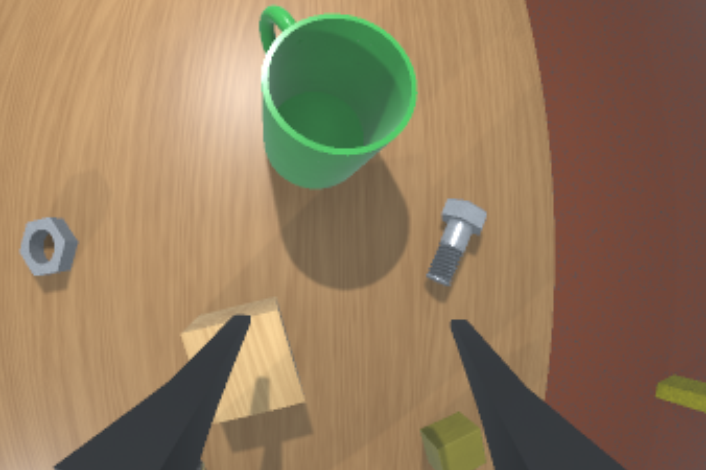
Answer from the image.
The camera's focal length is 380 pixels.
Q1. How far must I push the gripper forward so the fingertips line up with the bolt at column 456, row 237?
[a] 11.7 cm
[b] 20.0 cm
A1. [a] 11.7 cm

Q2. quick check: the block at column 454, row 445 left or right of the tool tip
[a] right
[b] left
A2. [a] right

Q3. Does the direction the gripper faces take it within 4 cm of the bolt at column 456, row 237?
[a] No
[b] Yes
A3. [a] No

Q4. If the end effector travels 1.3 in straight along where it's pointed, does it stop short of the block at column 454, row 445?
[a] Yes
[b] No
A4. [a] Yes

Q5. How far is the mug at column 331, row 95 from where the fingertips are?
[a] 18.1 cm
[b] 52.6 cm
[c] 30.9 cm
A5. [a] 18.1 cm

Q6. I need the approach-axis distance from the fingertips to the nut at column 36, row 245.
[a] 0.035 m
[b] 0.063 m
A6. [b] 0.063 m

